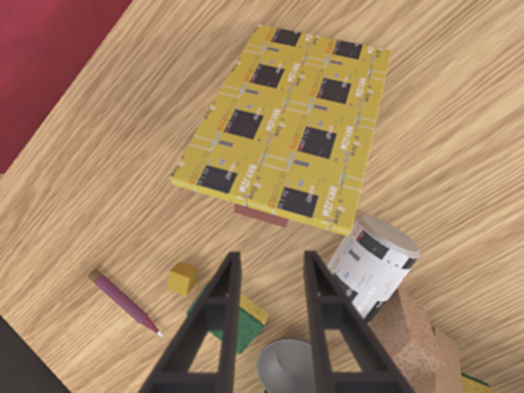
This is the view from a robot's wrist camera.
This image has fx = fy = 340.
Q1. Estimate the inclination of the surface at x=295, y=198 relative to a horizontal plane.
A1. 48°

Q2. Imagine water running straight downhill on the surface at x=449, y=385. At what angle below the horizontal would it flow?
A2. 90°

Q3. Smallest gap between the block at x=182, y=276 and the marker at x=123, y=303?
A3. 3.2 inches

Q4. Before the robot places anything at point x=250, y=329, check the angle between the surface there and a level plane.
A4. 0°

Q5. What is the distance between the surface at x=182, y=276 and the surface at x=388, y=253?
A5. 10.4 inches

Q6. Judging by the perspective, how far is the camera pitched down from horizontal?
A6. 70°

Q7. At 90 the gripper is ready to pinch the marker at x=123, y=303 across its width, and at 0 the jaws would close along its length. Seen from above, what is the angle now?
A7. 41°

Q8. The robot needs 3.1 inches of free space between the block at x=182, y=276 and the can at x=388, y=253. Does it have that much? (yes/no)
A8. yes

